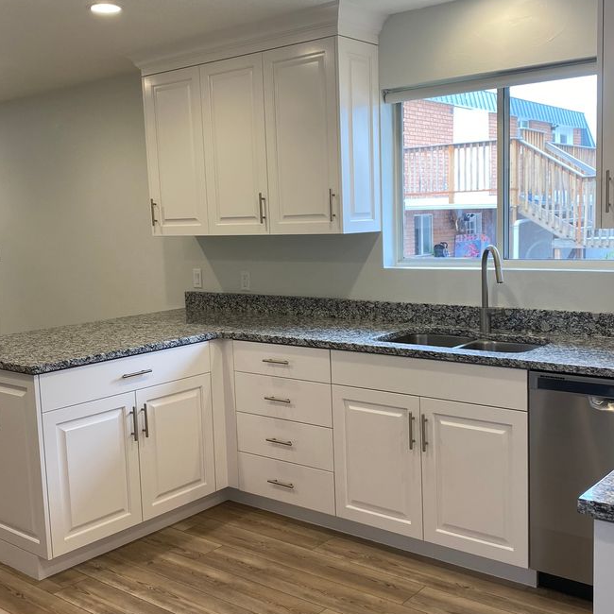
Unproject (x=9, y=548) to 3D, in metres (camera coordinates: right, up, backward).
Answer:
(-1.22, -0.99, -3.13)

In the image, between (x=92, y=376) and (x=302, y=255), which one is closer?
(x=92, y=376)

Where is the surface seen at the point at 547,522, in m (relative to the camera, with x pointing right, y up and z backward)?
(0.86, -0.77, -2.66)

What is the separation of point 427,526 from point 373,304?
3.81 feet

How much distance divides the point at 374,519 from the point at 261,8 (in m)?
2.24

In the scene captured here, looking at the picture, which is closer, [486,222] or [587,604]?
[587,604]

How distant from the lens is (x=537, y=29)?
307cm

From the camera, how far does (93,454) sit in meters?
3.07

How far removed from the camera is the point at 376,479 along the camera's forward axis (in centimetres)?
310

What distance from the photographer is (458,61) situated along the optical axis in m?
3.32

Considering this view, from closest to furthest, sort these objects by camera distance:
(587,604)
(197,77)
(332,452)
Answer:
(587,604)
(332,452)
(197,77)

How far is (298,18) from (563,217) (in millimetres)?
1466

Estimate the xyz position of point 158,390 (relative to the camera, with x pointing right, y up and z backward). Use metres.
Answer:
(-0.65, -0.37, -3.31)

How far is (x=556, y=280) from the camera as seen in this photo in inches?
123

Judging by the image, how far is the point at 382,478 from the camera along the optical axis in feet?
10.1

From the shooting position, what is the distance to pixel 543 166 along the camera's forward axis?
10.6 feet

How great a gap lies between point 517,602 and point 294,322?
5.49ft

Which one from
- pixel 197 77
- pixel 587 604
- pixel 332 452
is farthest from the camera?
pixel 197 77

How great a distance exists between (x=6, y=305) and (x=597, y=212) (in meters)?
4.56

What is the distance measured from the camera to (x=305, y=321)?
378 centimetres

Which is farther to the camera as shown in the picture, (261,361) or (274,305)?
(274,305)

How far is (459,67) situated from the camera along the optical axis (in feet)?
10.9

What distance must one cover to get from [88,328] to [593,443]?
2409mm
